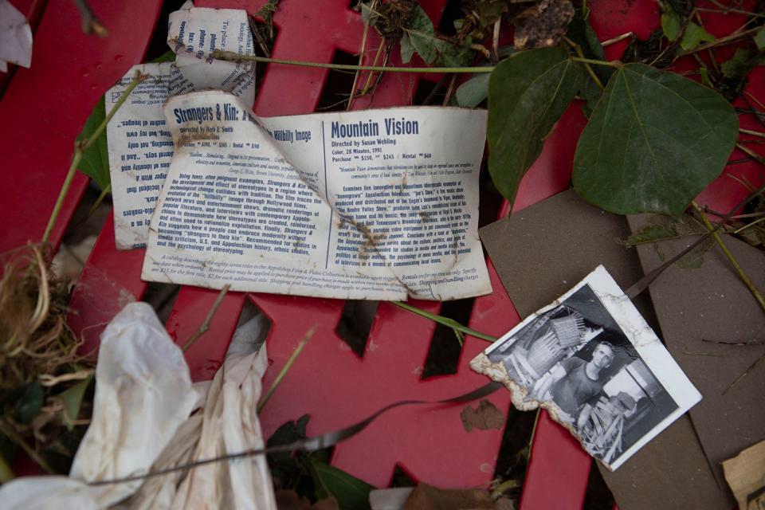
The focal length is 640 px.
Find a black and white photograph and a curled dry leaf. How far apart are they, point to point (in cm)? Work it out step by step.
Black and white photograph: pixel (592, 370), depth ≈ 32.4 cm
Curled dry leaf: pixel (482, 417), depth ≈ 32.2 cm
Gap across the image ≈ 6.1 cm
Depth gap = 32.4 - 32.2 = 0.2 cm
Total distance = √(gap across the image² + depth gap²) = √(6.1² + 0.2²) = 6.1 cm
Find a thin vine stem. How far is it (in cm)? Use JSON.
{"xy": [342, 66], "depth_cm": 32.0}
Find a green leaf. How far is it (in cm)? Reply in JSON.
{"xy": [653, 142], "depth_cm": 30.5}
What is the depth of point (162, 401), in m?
0.266
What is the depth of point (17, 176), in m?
0.325
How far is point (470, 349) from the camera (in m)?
0.330
